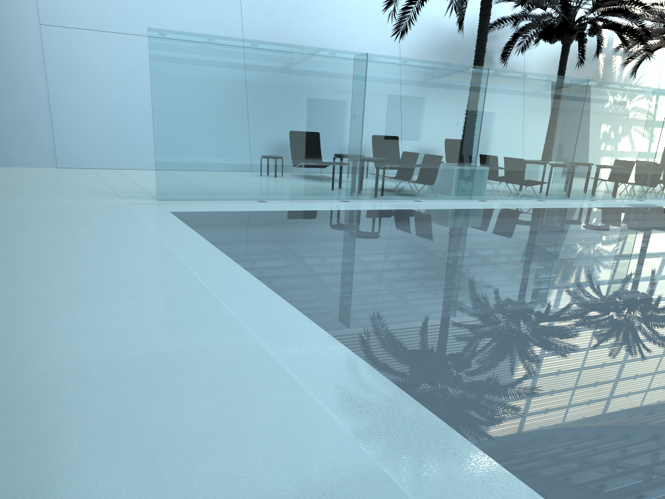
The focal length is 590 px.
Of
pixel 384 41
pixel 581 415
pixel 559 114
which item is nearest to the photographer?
pixel 581 415

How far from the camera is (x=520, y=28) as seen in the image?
1893 cm

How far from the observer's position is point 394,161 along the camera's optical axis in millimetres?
12377

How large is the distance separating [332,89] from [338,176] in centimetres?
155

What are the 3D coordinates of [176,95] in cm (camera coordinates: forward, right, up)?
(1034, -259, 250)

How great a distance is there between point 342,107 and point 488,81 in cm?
340

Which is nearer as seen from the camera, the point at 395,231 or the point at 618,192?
the point at 395,231

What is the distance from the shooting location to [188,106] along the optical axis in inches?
412

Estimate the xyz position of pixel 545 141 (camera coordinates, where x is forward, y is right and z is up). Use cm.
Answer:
(1396, 483, 241)

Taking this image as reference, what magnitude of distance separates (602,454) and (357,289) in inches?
122

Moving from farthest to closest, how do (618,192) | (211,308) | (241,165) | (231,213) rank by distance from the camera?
(618,192) > (241,165) > (231,213) > (211,308)

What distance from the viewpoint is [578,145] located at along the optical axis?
1442 centimetres

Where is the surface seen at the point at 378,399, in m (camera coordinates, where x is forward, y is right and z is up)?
(3.24, 0.26, -0.84)

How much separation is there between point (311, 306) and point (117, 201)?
6.34 m

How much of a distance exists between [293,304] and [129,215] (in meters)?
4.66

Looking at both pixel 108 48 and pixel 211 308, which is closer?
pixel 211 308

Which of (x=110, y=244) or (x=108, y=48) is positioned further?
(x=108, y=48)

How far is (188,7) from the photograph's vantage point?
16712mm

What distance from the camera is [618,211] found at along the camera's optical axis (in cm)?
1315

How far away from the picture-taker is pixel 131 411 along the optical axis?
9.47 feet

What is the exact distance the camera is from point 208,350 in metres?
3.76

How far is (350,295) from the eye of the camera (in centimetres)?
540

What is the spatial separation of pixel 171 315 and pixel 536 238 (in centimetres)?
636
